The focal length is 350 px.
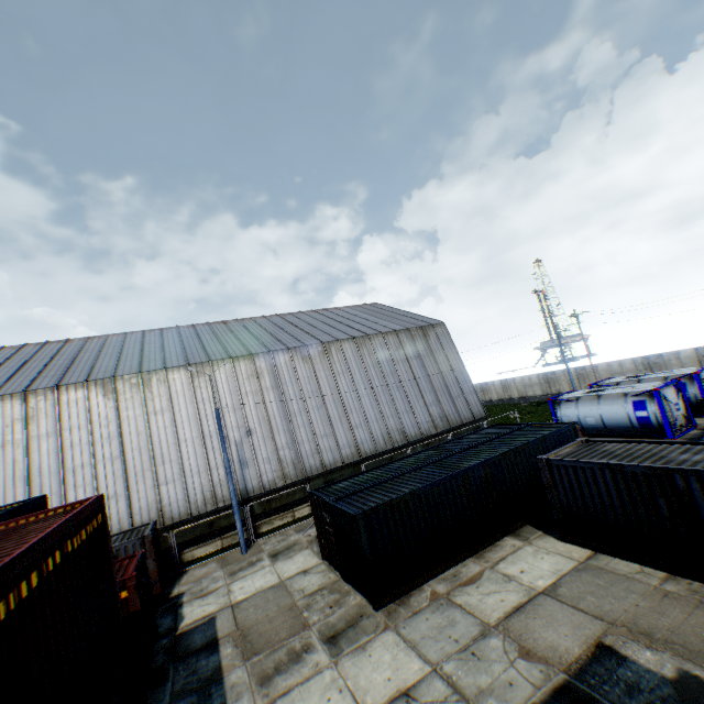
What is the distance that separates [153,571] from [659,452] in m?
19.7

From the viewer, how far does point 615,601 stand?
30.3 ft

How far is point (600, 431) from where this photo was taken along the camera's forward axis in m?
23.8

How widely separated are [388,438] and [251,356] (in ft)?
40.0

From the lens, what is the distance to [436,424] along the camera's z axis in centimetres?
2941

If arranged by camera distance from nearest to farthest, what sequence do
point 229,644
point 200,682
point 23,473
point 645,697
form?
point 645,697 → point 200,682 → point 229,644 → point 23,473

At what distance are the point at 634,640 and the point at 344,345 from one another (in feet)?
77.7

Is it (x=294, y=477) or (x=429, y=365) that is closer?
(x=294, y=477)

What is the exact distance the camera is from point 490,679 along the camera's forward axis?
7.88 m

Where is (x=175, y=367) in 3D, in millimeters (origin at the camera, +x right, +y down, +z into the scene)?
(-12022, 1086, 23969)

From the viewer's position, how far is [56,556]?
514 centimetres

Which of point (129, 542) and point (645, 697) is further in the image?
point (129, 542)

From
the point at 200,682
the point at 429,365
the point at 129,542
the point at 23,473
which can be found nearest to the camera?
the point at 200,682

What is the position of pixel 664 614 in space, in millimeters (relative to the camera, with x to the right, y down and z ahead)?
(7529, 6312, 8469)

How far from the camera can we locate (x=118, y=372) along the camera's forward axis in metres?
23.2

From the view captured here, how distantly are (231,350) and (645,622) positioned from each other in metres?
25.8

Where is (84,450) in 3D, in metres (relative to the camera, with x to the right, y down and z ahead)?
(-15.44, 5.68, 20.30)

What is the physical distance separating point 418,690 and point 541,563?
597 cm

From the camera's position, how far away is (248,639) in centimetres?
1136

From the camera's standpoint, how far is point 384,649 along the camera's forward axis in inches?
375

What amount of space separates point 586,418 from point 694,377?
6790mm

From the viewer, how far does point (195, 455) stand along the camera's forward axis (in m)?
22.2

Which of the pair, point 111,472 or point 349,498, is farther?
point 111,472
